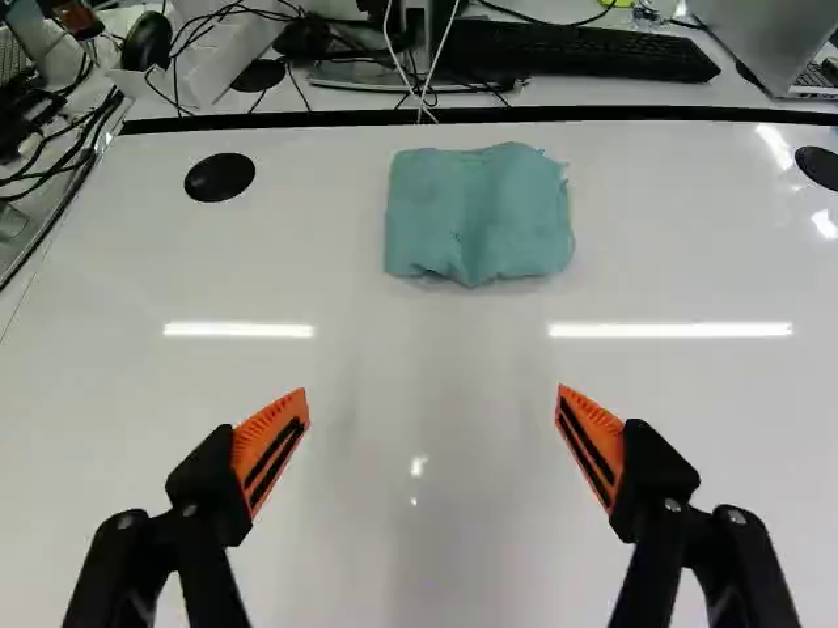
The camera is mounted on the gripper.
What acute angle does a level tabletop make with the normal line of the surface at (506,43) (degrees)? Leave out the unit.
89
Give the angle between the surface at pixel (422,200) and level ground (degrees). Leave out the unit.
7
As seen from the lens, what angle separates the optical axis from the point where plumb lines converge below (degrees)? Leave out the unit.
27
